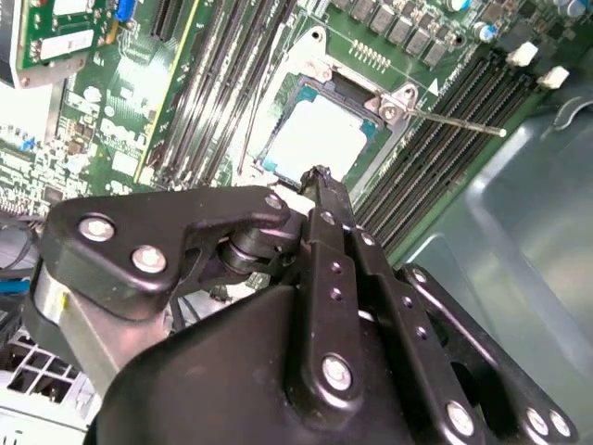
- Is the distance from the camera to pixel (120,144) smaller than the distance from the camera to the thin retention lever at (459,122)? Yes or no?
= No
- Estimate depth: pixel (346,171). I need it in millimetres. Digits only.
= 211
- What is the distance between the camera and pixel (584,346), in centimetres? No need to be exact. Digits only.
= 12
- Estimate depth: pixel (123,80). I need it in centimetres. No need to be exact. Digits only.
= 19
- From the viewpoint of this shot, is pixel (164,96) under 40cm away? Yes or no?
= Yes
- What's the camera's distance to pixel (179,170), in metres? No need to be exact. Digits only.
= 0.22
